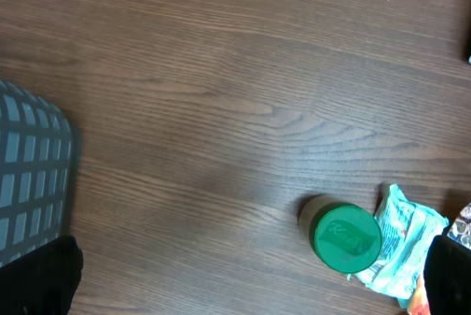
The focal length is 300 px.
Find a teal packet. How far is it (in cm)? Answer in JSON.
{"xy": [411, 222], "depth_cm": 33.6}
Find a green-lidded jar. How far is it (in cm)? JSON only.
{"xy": [340, 229], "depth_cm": 29.3}
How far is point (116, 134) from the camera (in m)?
0.388
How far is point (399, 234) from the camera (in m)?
0.341
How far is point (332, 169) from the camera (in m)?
0.377
